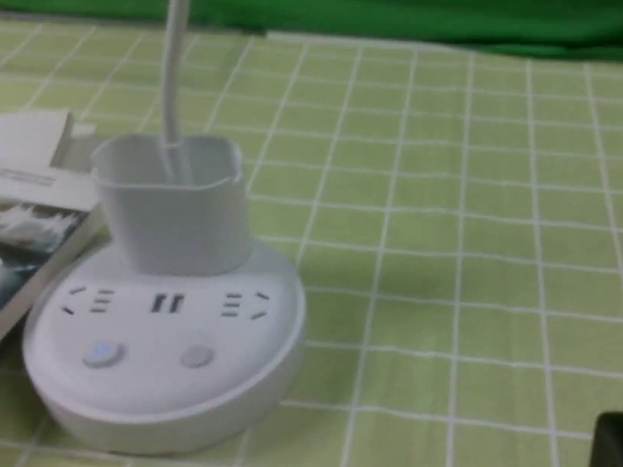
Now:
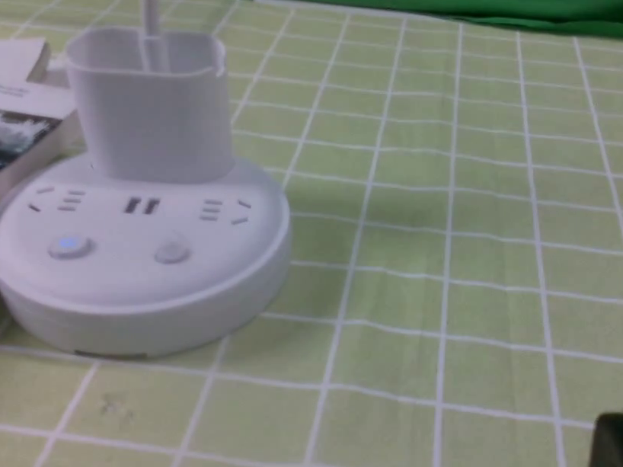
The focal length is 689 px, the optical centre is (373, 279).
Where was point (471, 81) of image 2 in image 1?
[480, 124]
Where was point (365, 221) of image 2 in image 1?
[377, 294]
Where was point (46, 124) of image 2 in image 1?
[74, 218]
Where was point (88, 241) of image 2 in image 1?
[120, 347]
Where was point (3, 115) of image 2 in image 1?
[33, 209]
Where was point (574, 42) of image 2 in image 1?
[585, 69]
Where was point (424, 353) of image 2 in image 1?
[433, 440]
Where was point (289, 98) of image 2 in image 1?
[303, 154]
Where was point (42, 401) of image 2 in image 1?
out of view
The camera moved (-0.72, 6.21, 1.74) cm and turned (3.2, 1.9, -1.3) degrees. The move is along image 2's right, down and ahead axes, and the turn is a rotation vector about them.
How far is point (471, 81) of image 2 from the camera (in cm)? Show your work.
Match in image 1: (480, 124)
Lens distortion: small
With the camera's turn undone = (480, 124) rotated by (-3.2, -1.9, 1.3) degrees = (459, 167)
Shift in y = 167 - 81 = 86 px
Pixels from centre = 167 - 279 = -112 px
Depth = (focal length × move down - pixels from centre × move ahead) / shift = (689 × 6.21 - (-112) × 1.74) / 86 = (4278.69 - (-194.88)) / 86 = 4473.57 / 86 = 52.0 cm
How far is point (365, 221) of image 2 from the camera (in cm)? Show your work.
Match in image 1: (377, 294)
Lens distortion: small
With the camera's turn undone = (377, 294) rotated by (-3.2, -1.9, 1.3) degrees = (353, 332)
Shift in y = 332 - 221 = 111 px
Pixels from centre = 332 - 279 = 53 px
Depth = (focal length × move down - pixels from centre × move ahead) / shift = (689 × 6.21 - 53 × 1.74) / 111 = (4278.69 - 92.22) / 111 = 4186.47 / 111 = 37.7 cm
